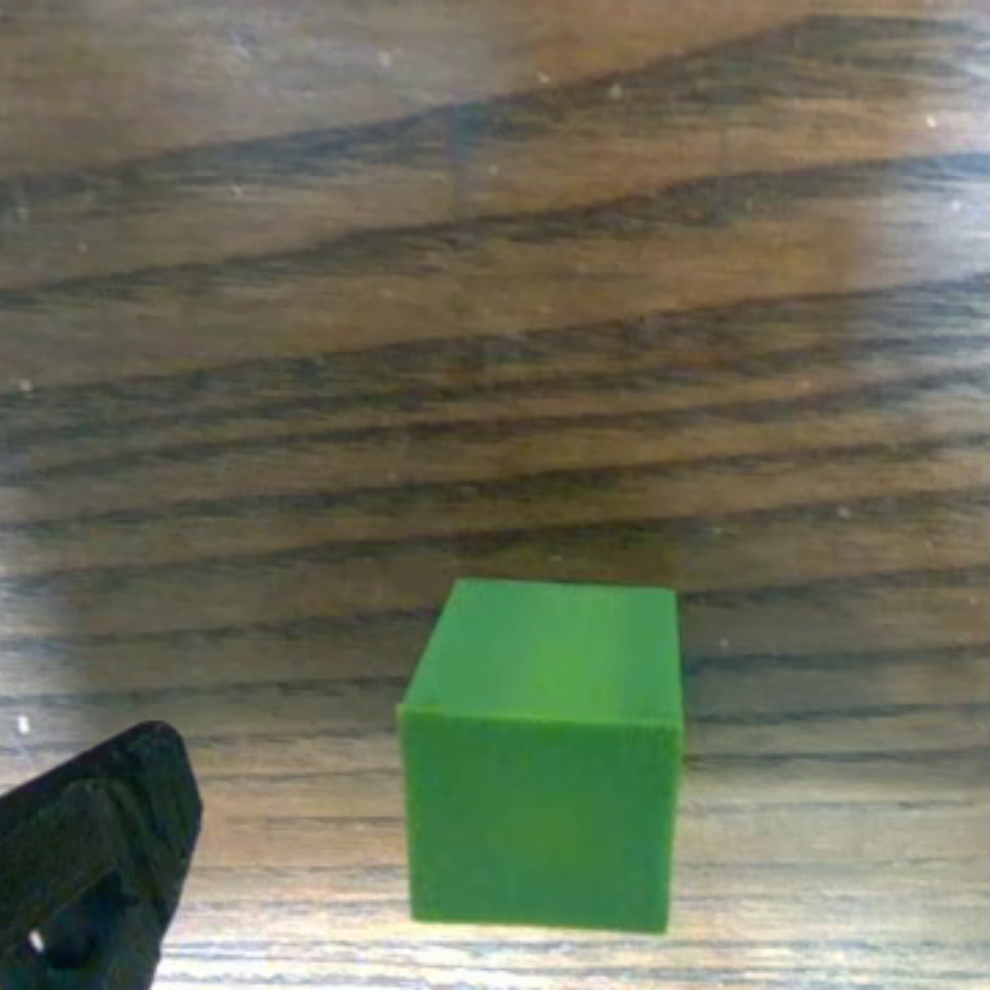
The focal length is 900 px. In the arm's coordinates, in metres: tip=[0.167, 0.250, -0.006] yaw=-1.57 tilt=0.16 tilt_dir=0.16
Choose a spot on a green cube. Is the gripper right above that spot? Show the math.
Green cube: pixel (543, 787)
Going straight down, the gripper lands at: (617, 780)
Error right in the picture ~ -0.007 m
Error up in the picture ~ 0.010 m
Picture right, in the arm's axes = (cos(yaw), sin(yaw)) = (cos(-1.57), sin(-1.57)) = (0.001, -1.000)
Picture up, in the arm's axes = (-sin(yaw), cos(yaw)) = (1.000, 0.001)
Move = error right * picture right + error up * picture up = -0.007 * (0.001, -1.000) + 0.010 * (1.000, 0.001) = (0.010, 0.007) m
New position = tip + move = (0.167, 0.250) + (0.010, 0.007) = (0.177, 0.257) m
Distance to move = sqrt(0.010**2 + 0.007**2) = 0.012 m
Lined up (within 0.02 m)? 0.012 < 0.02, so yes
